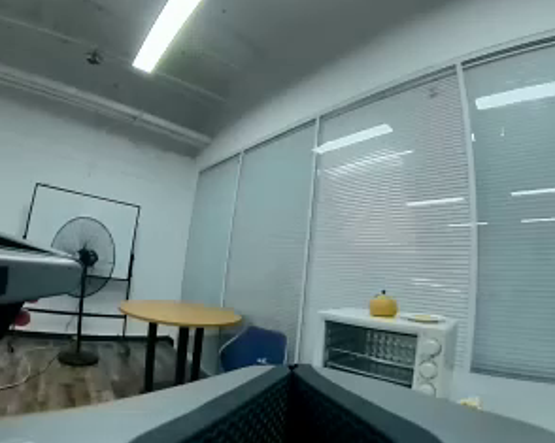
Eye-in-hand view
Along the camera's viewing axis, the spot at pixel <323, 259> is 1.83 m out.
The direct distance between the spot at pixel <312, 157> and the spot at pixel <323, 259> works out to 0.79 m.
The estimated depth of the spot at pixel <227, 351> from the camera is 1.51 m.
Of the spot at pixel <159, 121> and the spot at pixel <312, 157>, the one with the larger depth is the spot at pixel <159, 121>.
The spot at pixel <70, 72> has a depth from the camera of 2.91 m.
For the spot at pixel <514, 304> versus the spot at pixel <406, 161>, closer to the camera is the spot at pixel <514, 304>.
